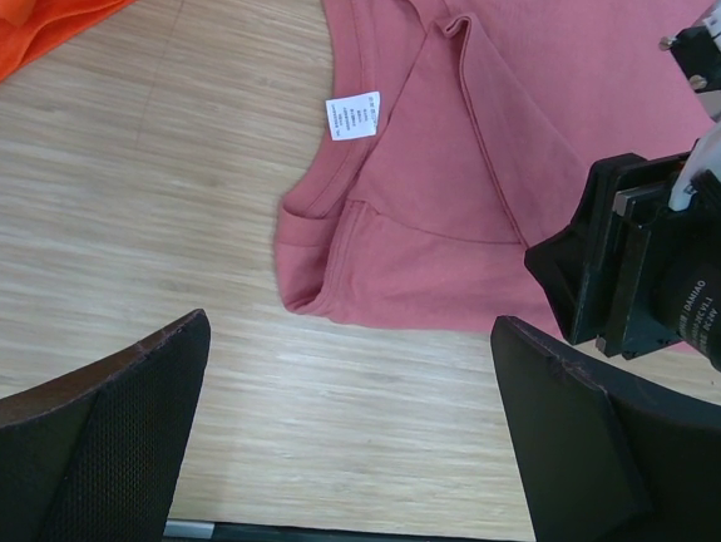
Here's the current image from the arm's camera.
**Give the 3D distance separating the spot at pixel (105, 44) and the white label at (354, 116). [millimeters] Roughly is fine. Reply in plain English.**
Just about 152 mm.

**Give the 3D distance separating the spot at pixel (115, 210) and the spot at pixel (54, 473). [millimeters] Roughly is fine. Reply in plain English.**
Just about 256 mm.

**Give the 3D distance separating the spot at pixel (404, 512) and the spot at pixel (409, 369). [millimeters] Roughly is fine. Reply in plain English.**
Just about 107 mm.

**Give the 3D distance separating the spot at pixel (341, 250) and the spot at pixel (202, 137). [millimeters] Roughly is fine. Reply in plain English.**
Just about 111 mm.

